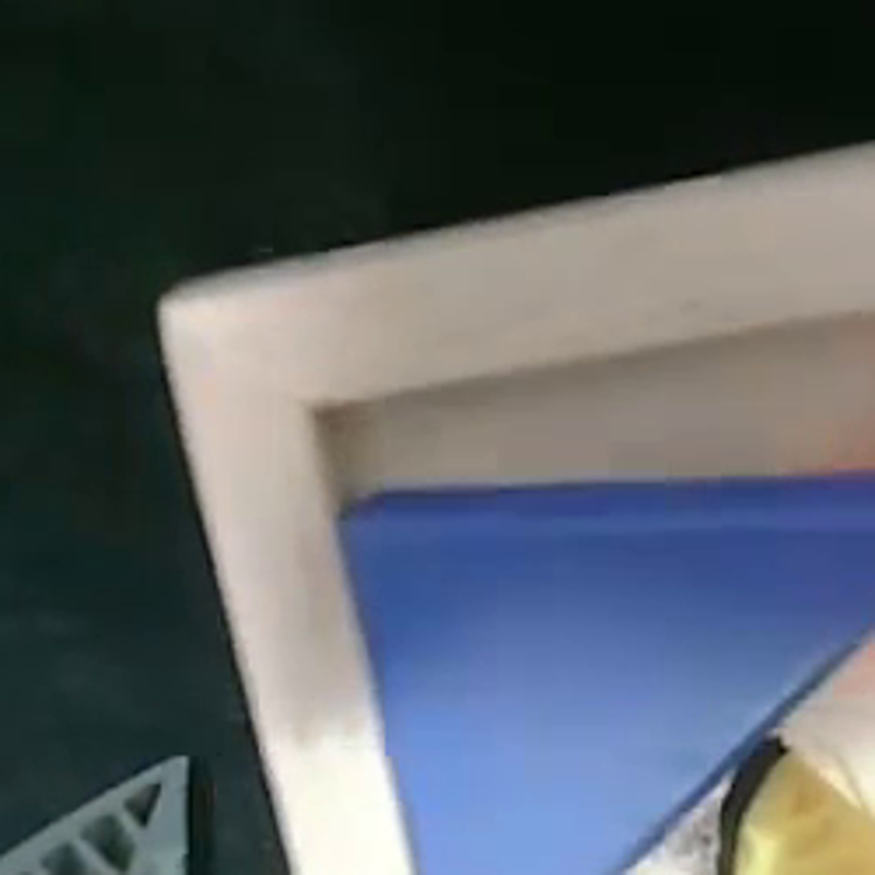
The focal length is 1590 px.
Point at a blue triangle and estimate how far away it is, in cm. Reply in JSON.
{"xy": [582, 642], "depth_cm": 12.0}
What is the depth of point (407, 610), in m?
0.123
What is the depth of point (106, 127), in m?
0.121
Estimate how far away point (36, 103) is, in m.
0.121
